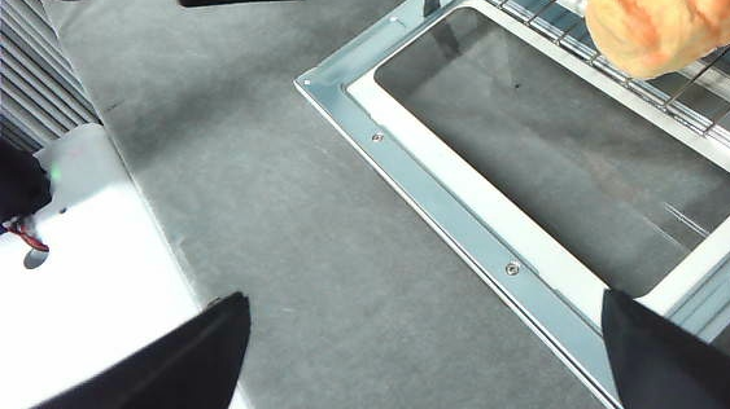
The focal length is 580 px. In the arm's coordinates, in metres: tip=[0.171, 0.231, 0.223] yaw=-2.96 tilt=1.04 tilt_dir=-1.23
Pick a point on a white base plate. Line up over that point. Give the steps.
White base plate: pixel (91, 289)
Where the gripper would land: below the image
Offset right in the image ≈ -0.278 m
Offset up in the image ≈ 0.122 m
Image right, in the arm's axes = (cos(yaw), sin(yaw)) = (cos(-2.96), sin(-2.96)) = (-0.984, -0.181)
Image up, in the arm's axes = (-sin(yaw), cos(yaw)) = (0.181, -0.984)
Move = offset right * image right + offset up * image up = -0.278 * (-0.984, -0.181) + 0.122 * (0.181, -0.984) = (0.296, -0.070) m
Goal = tip + move = (0.171, 0.231) + (0.296, -0.070) = (0.467, 0.161) m
Length of the move = sqrt(0.296^2 + (-0.070)^2) = 0.304 m
Lined up already (within 0.02 m)? 0.304 >= 0.02, so no
